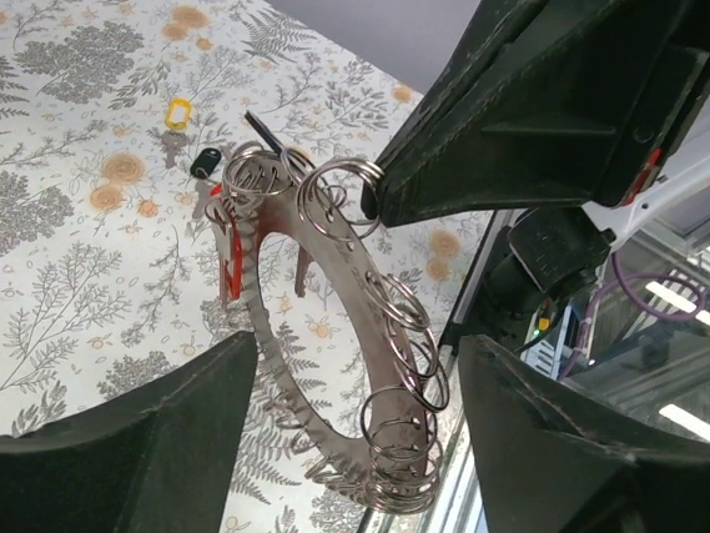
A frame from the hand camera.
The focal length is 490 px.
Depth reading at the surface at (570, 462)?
From the viewpoint of this photo, the surface at (570, 462) is 6.9 centimetres away.
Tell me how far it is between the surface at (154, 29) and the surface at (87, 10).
A string stretched from the surface at (154, 29) to the surface at (87, 10) would measure 7.7 centimetres.
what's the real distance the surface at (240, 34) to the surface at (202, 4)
The actual distance between the surface at (240, 34) and the surface at (202, 4) is close to 7.2 centimetres.
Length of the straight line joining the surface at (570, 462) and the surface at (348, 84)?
The real-world distance between the surface at (570, 462) and the surface at (348, 84) is approximately 67.2 centimetres.
